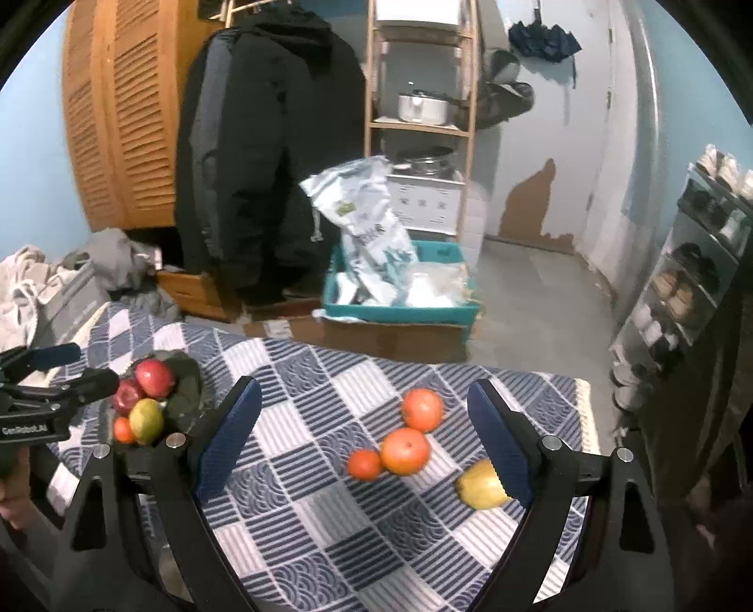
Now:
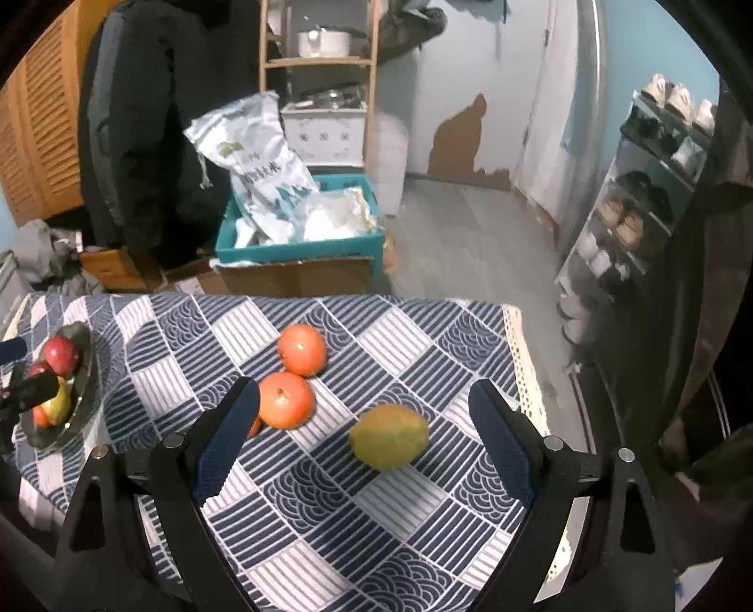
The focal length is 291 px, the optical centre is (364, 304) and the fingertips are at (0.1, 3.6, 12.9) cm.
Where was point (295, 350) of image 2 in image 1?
[420, 411]
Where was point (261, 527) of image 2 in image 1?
[373, 555]
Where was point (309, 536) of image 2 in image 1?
[414, 563]
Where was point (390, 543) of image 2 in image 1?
[477, 569]
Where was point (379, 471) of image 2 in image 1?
[475, 511]
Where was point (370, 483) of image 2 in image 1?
[466, 520]
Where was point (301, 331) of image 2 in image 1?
[428, 395]
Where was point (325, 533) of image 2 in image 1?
[427, 560]
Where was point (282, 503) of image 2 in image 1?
[393, 535]
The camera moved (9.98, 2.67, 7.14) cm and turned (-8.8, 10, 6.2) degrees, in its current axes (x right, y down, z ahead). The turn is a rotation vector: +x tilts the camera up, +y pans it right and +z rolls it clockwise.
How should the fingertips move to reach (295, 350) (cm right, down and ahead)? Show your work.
Same point in image 1: (420, 411)
Lens distortion: too large to triangulate
Estimated depth ≈ 32.1 cm
Right of the camera ≈ -7.8 cm
Down from the camera ≈ 5.2 cm
From the fingertips = (right, down, depth) - fingertips = (-7.8, 5.2, 32.1) - (0.1, 3.6, 12.9) = (-7.9, 1.6, 19.2) cm
Between the fingers? no
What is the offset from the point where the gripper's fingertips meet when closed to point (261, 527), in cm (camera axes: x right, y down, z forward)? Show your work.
Same point in image 1: (373, 555)
Lens distortion: too large to triangulate
Estimated depth ≈ 22.3 cm
Right of the camera ≈ -10.7 cm
Down from the camera ≈ 23.2 cm
From the fingertips = (right, down, depth) - fingertips = (-10.7, 23.2, 22.3) - (0.1, 3.6, 12.9) = (-10.8, 19.6, 9.4) cm
Between the fingers? no
